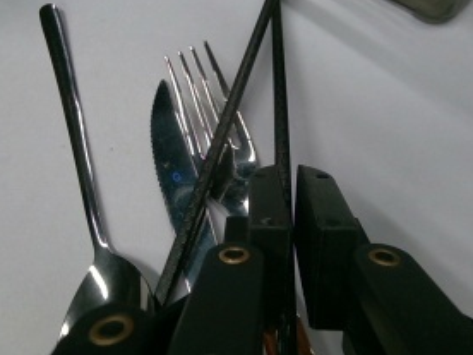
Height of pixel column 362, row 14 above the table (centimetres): 0
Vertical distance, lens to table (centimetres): 13
